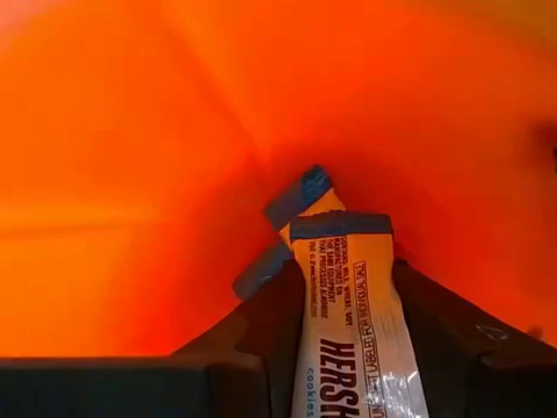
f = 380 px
| sensor-to-blue-and-white bar seen at <354, 337> distance (metres) | 0.079 |
| the point at <361, 330> distance to camera (metres) | 0.080 |
| distance camera to the point at <354, 325> (metres) | 0.081 |
| camera-to-point at <464, 336> distance (metres) | 0.061 |
| greater camera distance (the point at <487, 84>, the point at <474, 340>) | point at <487, 84> |
| the point at <411, 370> range from camera (metres) | 0.075 |
